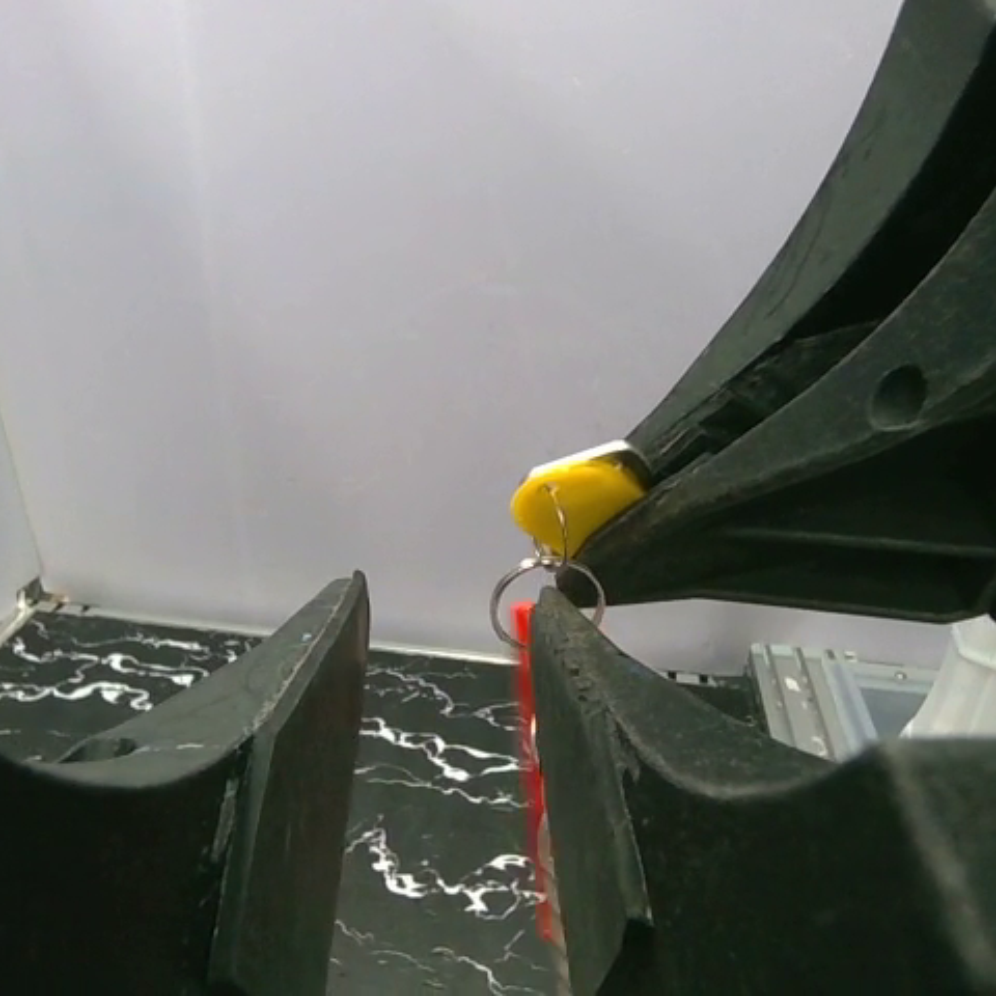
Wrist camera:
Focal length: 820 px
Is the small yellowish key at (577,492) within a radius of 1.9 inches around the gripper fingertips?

Yes

